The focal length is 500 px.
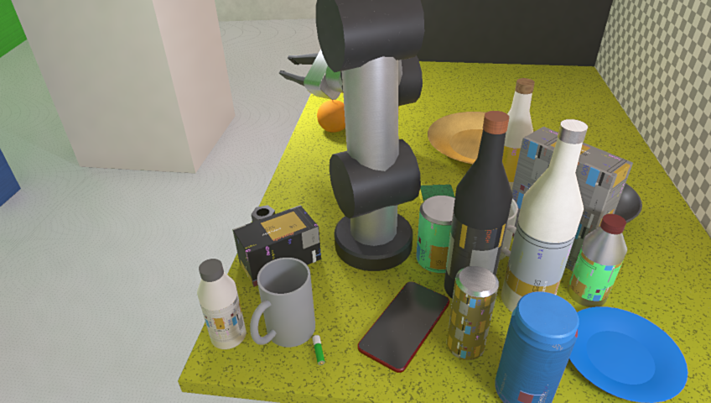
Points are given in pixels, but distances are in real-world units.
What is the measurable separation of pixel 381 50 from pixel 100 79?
69.00 inches

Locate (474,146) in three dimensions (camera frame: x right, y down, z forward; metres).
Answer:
(0.272, -0.125, 1.133)

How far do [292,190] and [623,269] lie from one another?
618 millimetres

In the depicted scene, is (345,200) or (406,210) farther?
(406,210)

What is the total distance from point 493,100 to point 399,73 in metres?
0.609

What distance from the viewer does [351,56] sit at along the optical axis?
24.63 inches

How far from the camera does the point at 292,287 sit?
731 mm

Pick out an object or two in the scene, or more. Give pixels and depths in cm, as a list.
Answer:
- bottle [547, 222]: 63.4 cm
- box [277, 240]: 77.7 cm
- battery [319, 350]: 68.7 cm

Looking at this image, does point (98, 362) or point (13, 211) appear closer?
point (98, 362)

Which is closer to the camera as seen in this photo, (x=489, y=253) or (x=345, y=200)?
(x=489, y=253)

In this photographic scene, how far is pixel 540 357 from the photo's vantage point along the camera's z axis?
54.6 centimetres

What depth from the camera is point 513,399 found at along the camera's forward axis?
0.607 metres

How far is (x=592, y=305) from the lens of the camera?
751 mm

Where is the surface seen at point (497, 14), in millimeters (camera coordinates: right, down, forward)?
(415, -545, 1452)

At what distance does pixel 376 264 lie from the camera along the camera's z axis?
808 mm

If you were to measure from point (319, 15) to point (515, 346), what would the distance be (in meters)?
0.482

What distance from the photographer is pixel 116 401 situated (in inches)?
52.65

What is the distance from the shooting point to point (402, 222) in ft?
2.850
